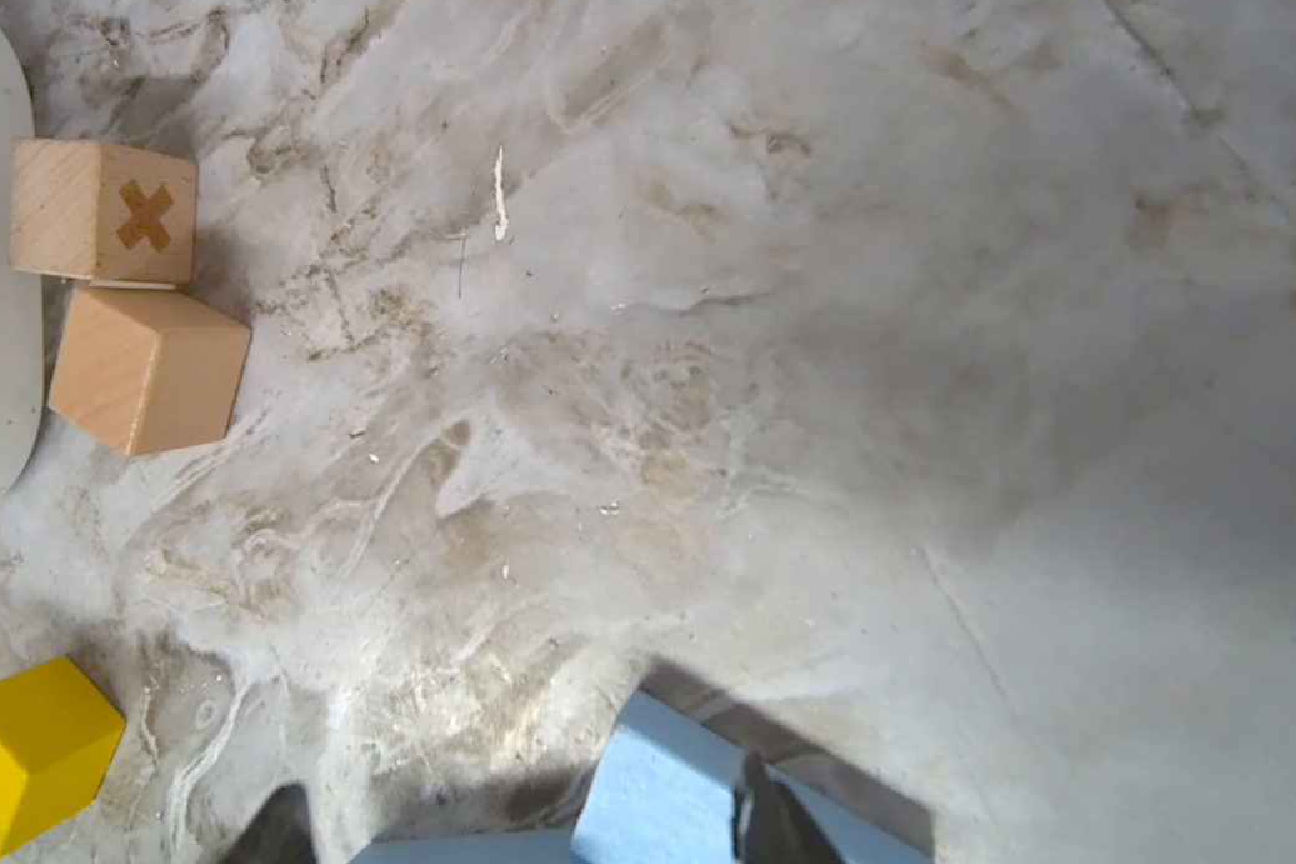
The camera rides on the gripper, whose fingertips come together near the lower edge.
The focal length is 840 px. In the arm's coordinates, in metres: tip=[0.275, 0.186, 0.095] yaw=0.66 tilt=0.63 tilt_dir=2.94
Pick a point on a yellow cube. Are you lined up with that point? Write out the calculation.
Yellow cube: at (36, 733)
Spot straight below the gripper: (707, 621)
Error right in the image ≈ -0.168 m
Error up in the image ≈ -0.043 m
Image right, in the arm's axes = (cos(yaw), sin(yaw)) = (cos(0.66), sin(0.66)) = (0.790, 0.613)
Image up, in the arm's axes = (-sin(yaw), cos(yaw)) = (-0.613, 0.790)
Move = error right · image right + error up · image up = -0.168 · (0.790, 0.613) + (-0.043) · (-0.613, 0.790) = (-0.106, -0.137) m
Target = tip + move = (0.275, 0.186) + (-0.106, -0.137) = (0.169, 0.049) m
Length of the move = √((-0.106)² + (-0.137)²) = 0.173 m
Lined up (within 0.02 m)? 0.173 ≥ 0.02, so no
